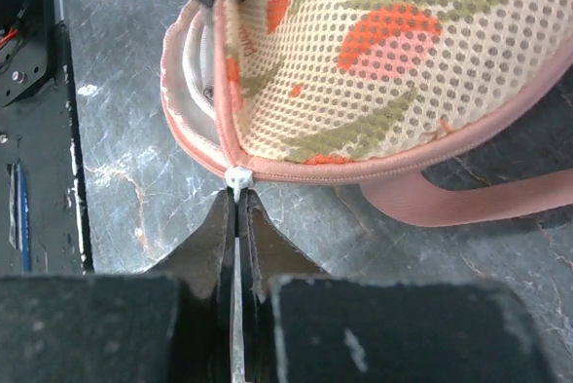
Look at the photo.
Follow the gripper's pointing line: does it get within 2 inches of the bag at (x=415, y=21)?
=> No.
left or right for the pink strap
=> right
